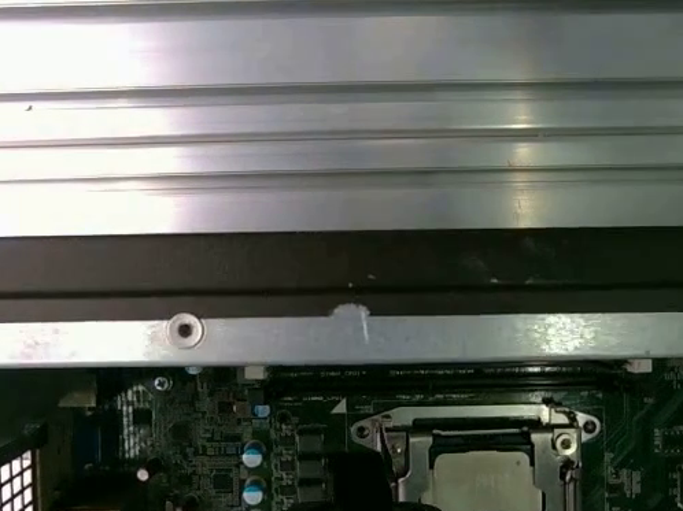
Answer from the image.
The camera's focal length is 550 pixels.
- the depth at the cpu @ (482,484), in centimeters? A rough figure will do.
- 22 centimeters
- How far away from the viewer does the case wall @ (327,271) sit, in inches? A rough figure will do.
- 3 inches
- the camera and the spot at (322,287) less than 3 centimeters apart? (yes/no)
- no
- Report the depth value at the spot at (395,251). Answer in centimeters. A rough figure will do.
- 7 centimeters
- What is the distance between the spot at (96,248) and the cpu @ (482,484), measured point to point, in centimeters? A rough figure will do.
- 19 centimeters
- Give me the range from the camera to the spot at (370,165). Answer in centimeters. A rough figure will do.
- 26 centimeters
